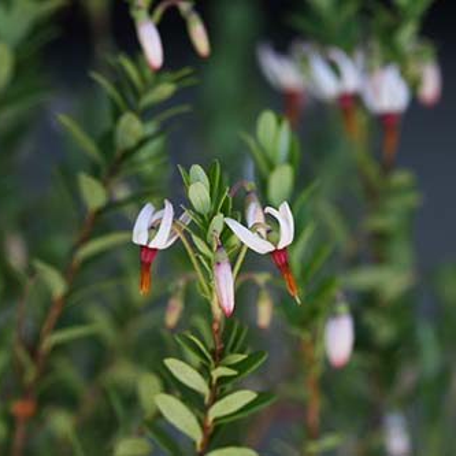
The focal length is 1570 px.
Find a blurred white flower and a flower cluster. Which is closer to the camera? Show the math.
Blurred white flower: at (154, 236), depth ≈ 18.3 cm
Flower cluster: at (347, 80), depth ≈ 24.2 cm
Depths: 18.3 < 24.2
Closer to the camera: blurred white flower
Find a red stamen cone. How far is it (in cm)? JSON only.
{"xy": [286, 273], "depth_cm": 17.8}
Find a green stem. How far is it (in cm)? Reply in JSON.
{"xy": [192, 256], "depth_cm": 17.5}
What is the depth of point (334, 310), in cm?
22.2
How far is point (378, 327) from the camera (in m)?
0.25
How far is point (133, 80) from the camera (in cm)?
20.8
